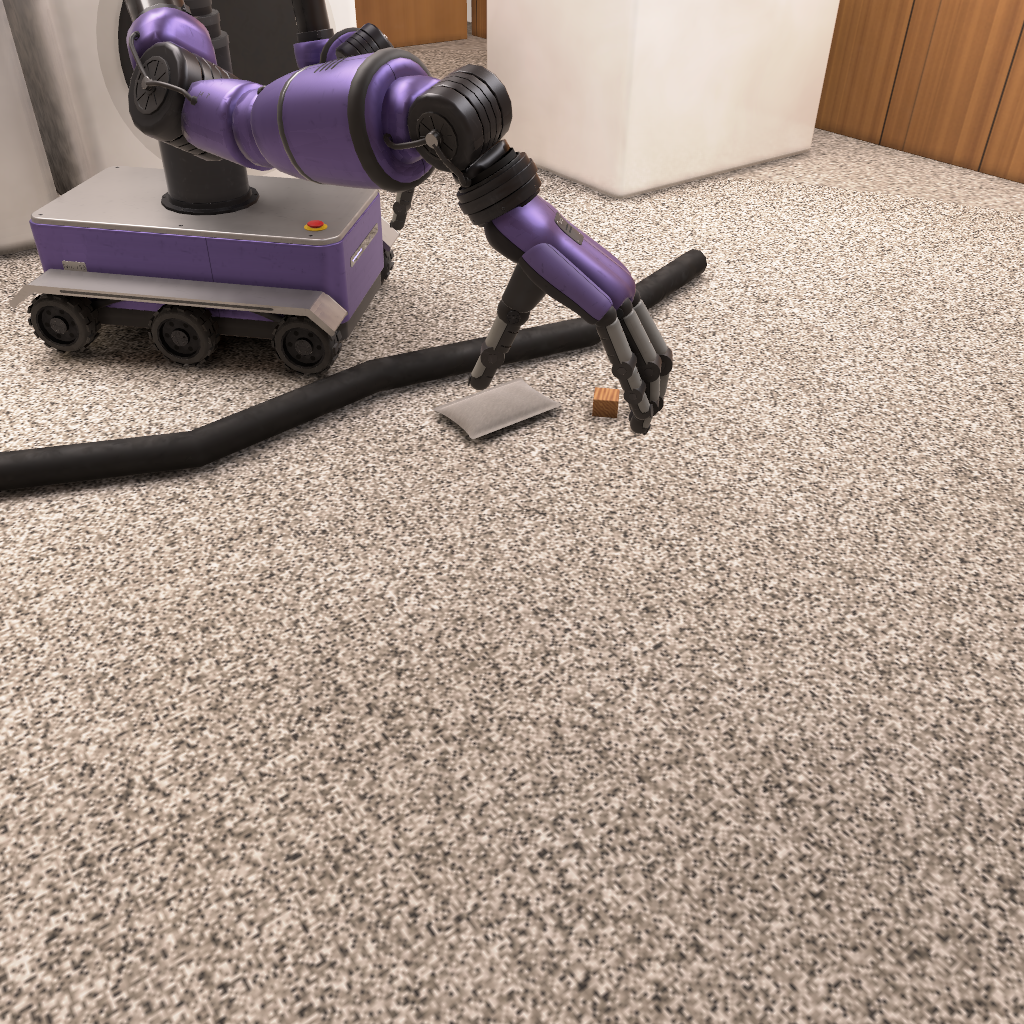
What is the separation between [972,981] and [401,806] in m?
0.640

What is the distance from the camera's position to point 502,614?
1.373 m

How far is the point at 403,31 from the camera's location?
4.785 meters

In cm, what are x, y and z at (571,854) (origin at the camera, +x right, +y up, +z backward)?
(6.8, -39.3, -105.4)

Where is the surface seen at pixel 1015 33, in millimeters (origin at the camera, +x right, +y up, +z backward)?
(1608, 1529, -2932)

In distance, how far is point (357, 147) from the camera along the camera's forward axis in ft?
3.141

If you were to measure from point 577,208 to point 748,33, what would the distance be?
2.551 feet

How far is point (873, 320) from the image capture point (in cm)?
221.0

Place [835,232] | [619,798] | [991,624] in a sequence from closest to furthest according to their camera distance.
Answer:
[619,798]
[991,624]
[835,232]

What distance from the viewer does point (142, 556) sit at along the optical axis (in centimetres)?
147.0

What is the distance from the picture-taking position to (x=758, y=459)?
1.718 meters

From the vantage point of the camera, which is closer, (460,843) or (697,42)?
(460,843)

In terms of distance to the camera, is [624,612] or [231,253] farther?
[231,253]

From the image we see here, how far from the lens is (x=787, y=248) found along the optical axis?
258.1cm

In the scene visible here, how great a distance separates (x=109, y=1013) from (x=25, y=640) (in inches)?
23.46

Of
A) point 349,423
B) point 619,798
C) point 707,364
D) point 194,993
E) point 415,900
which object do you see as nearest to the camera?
point 194,993

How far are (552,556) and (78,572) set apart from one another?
0.746 meters

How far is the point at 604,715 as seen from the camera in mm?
1219

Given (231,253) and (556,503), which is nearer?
(556,503)

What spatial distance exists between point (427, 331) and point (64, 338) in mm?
787

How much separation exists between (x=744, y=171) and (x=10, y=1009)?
3.079 m

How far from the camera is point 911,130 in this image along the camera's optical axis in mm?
3313

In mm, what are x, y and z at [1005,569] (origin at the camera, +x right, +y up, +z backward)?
(791, -92, -1470)
